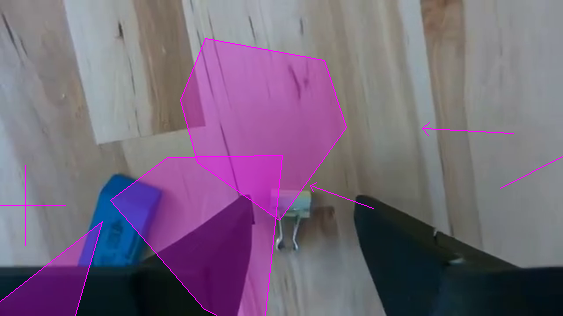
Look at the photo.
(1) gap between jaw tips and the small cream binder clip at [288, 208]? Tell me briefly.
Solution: 0.3 inches.
